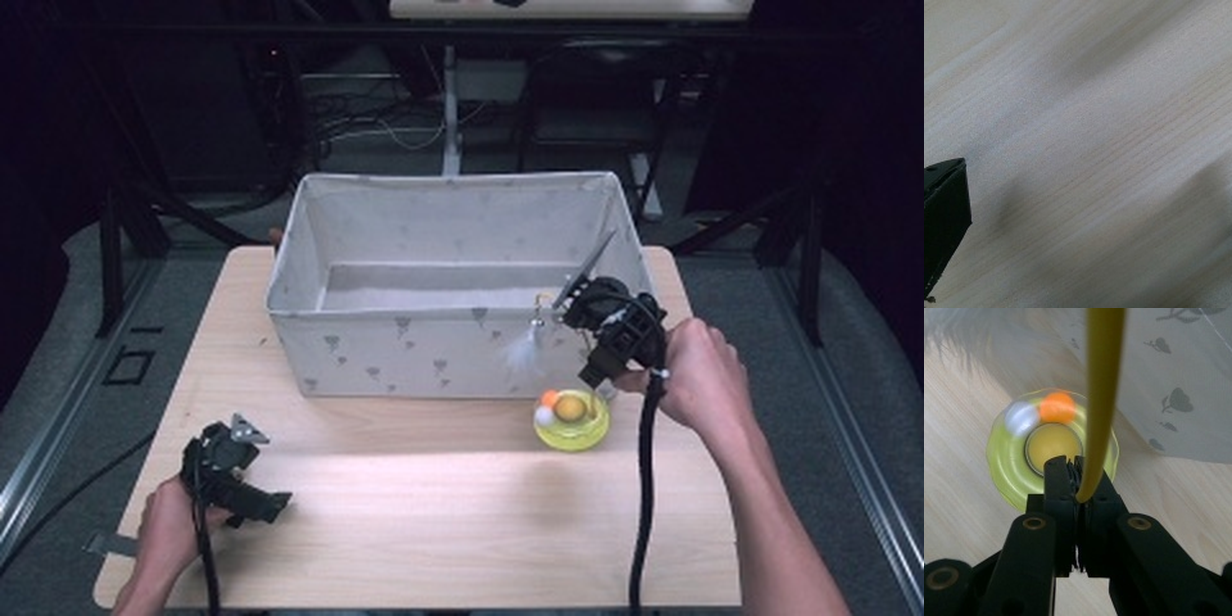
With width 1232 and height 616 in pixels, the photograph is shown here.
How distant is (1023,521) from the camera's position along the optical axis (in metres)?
0.074

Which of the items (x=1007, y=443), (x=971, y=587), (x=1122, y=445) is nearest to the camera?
(x=971, y=587)

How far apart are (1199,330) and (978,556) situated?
285 millimetres

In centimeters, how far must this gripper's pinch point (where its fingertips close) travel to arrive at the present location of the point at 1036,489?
5.4

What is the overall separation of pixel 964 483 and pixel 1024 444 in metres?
0.161

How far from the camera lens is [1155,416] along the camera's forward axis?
0.799 feet

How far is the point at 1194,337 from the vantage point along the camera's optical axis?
0.145 meters

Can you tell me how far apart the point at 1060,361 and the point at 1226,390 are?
183 millimetres

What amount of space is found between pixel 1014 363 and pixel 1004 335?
3.1 centimetres

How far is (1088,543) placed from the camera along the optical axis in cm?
8.3

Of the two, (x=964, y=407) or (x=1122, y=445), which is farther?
(x=1122, y=445)

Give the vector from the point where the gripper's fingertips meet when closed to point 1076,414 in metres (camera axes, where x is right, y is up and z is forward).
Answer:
(0.003, 0.035, 0.052)

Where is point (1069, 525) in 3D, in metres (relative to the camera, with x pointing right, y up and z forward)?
(-0.003, -0.019, 0.084)

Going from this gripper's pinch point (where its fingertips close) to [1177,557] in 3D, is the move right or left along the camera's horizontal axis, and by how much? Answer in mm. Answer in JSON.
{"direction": "right", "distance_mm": 26}

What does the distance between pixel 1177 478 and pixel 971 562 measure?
24.7cm

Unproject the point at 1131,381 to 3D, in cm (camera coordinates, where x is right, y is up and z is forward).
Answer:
(4.2, 6.4, 22.9)

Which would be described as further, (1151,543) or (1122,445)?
(1122,445)

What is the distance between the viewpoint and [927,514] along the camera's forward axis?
0.286 metres

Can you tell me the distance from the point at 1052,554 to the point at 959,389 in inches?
10.56

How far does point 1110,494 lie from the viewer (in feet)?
0.285

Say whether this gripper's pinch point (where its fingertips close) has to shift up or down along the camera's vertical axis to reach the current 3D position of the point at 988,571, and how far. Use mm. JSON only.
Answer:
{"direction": "down", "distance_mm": 20}

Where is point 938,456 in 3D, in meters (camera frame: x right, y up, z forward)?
(-0.149, 0.006, 0.283)

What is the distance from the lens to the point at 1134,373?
0.216 metres

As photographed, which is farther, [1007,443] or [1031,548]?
[1007,443]

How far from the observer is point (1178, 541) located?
0.332 metres

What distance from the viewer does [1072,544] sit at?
0.085 metres

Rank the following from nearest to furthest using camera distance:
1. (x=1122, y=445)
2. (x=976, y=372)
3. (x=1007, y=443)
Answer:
(x=1007, y=443) < (x=976, y=372) < (x=1122, y=445)
